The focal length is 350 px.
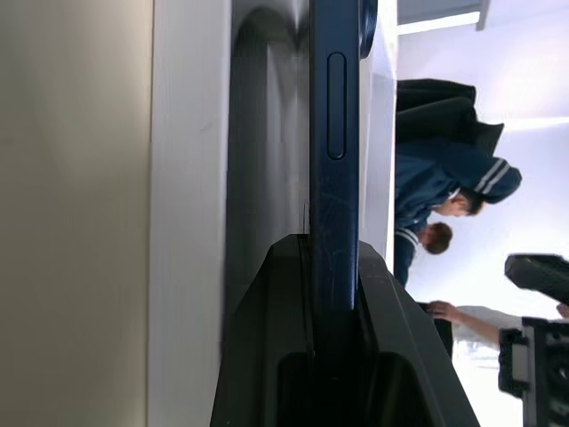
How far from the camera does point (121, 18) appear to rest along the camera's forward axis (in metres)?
0.076

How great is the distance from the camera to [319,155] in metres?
0.065

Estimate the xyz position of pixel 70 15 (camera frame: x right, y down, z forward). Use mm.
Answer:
(-41, -39, 67)

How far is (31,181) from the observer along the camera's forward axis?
0.204ft

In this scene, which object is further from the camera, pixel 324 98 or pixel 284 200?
pixel 284 200

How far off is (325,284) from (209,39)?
6.0 centimetres

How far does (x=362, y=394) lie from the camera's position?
2.45 inches

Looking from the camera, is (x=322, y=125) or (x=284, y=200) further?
(x=284, y=200)

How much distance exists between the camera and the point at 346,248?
64 millimetres

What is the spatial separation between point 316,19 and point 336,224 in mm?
39

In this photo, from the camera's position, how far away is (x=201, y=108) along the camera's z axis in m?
0.081

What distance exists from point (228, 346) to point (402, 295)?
3.5 cm

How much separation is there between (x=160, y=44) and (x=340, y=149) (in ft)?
0.172

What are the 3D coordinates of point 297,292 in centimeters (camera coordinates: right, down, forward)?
(0.2, 1.5, 6.9)

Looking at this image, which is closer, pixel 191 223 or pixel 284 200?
pixel 191 223

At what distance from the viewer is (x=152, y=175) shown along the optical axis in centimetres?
8.5

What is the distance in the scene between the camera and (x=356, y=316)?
0.065 metres

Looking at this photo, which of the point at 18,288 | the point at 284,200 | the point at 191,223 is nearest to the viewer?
the point at 18,288

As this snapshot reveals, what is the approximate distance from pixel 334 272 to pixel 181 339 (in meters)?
0.044

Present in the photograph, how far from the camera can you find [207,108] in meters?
0.080

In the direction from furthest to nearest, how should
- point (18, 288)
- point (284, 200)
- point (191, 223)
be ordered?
point (284, 200), point (191, 223), point (18, 288)

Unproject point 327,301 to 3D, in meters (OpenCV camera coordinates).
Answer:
(0.008, 0.015, 0.064)
